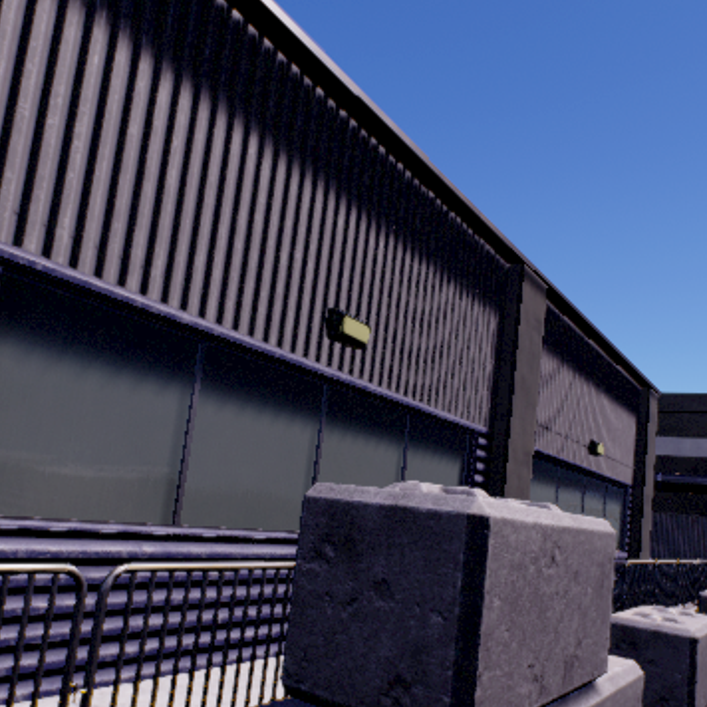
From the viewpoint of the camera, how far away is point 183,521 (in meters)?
4.70

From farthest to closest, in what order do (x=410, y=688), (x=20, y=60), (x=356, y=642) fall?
1. (x=20, y=60)
2. (x=356, y=642)
3. (x=410, y=688)

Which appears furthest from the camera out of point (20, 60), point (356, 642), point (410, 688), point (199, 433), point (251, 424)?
point (251, 424)

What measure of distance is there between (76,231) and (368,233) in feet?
10.2

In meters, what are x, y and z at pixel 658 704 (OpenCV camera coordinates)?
(3.29, 3.78, 6.31)

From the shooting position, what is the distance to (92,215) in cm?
420

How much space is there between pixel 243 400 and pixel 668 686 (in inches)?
214

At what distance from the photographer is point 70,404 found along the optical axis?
410 centimetres

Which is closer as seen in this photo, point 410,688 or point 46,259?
point 410,688

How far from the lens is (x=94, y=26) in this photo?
4.34 meters

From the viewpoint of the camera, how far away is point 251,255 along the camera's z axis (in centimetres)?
526

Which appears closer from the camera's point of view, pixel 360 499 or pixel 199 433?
pixel 360 499

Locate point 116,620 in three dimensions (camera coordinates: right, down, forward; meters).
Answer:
(-1.56, 1.77, 4.07)

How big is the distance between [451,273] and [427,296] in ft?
2.21

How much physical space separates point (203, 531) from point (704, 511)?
34.9 metres

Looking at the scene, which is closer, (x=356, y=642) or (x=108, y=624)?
(x=356, y=642)

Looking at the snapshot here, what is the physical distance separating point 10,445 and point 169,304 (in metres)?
1.40

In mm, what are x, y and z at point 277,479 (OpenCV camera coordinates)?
(-662, 1122, 5494)

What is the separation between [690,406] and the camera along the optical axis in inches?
1346

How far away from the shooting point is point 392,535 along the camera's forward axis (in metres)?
2.61

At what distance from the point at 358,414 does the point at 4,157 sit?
12.3 feet

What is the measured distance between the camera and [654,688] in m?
6.37

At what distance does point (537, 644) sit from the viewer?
2.78 m
